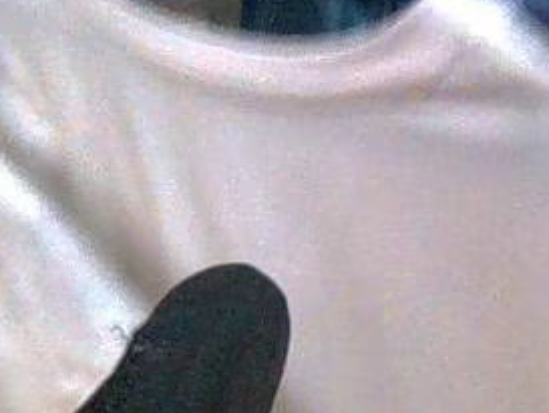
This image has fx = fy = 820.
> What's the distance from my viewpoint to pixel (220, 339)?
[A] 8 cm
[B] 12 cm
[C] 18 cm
A
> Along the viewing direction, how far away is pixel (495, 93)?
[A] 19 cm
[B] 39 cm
A
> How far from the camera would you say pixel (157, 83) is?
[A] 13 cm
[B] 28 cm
B
